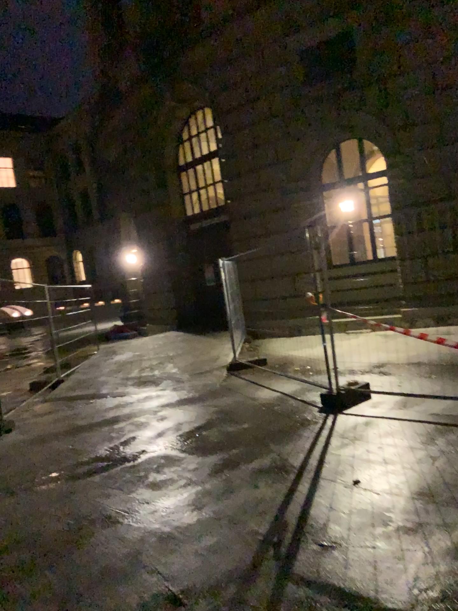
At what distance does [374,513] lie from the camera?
3031mm

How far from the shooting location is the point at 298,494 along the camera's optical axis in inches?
134

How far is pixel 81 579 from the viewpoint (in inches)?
106

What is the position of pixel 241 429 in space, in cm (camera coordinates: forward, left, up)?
(499, -13, -128)

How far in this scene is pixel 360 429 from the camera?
180 inches

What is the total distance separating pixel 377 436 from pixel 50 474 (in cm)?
284

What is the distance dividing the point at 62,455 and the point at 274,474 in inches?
89.3

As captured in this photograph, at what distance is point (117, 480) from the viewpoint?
13.4 feet

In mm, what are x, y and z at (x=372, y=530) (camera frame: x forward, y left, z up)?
(2838, -804, -1288)

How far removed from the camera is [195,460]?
4281 millimetres

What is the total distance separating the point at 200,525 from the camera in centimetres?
312

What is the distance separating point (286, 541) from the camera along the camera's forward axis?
2820 millimetres

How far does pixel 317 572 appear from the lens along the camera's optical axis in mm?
2494

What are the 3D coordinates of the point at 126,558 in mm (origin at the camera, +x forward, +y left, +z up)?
(2846, 567, -1451)
